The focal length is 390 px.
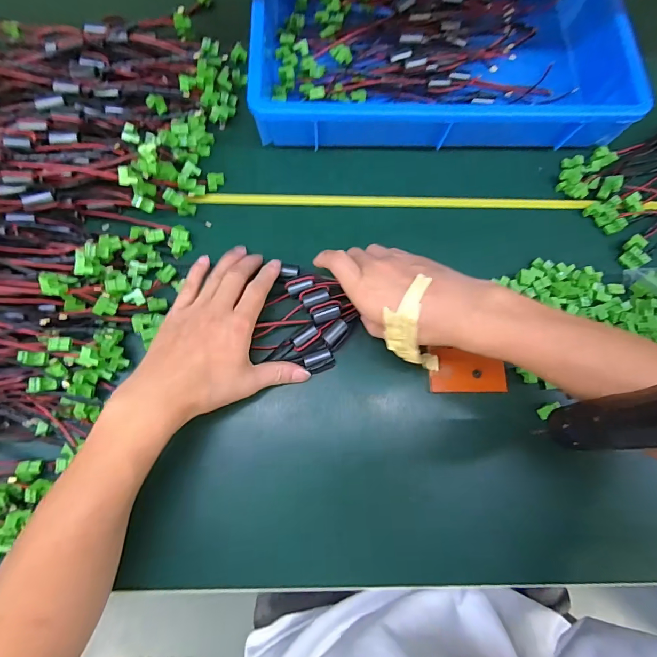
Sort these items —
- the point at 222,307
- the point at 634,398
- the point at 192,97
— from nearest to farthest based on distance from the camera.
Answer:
the point at 634,398 < the point at 222,307 < the point at 192,97

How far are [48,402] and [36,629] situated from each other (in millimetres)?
179

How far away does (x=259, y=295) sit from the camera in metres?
0.380

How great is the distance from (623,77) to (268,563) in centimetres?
67.5

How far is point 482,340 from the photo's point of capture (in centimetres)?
30.3

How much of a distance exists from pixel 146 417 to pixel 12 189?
0.287 meters

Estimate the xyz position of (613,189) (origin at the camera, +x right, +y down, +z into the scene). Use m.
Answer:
(0.335, -0.163, 0.446)

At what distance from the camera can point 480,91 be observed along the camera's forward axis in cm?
48.0

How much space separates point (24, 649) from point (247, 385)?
0.220 metres

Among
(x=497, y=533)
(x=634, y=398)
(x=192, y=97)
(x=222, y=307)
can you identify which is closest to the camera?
(x=634, y=398)

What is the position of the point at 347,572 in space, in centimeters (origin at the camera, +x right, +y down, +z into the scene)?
(2.1, 26.3, 43.7)

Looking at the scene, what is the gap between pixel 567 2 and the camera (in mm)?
516

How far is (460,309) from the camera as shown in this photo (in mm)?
306

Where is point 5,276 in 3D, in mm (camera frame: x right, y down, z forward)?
(-304, -50, 373)

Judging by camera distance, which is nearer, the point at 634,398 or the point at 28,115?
the point at 634,398

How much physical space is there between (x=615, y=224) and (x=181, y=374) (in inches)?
19.37

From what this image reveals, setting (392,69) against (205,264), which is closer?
(205,264)

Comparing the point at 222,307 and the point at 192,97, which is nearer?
the point at 222,307

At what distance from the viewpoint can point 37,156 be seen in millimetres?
394

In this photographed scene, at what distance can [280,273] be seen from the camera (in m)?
0.415

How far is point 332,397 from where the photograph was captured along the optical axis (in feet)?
1.318

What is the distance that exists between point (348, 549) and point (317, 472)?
3.74 inches

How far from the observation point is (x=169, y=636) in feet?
3.390
